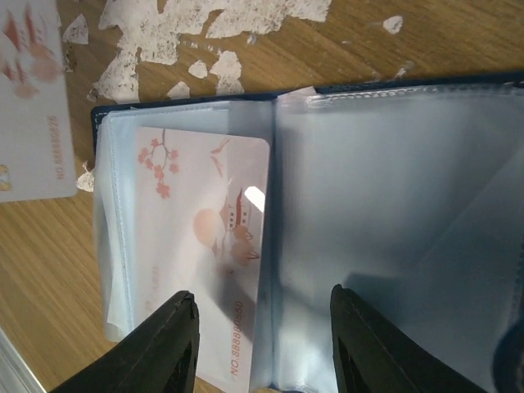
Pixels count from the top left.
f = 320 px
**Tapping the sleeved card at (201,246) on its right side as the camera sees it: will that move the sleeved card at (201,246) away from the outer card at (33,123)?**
no

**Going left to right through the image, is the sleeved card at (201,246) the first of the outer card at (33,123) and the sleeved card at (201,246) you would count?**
no

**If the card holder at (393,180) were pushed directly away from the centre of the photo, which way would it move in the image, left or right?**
right

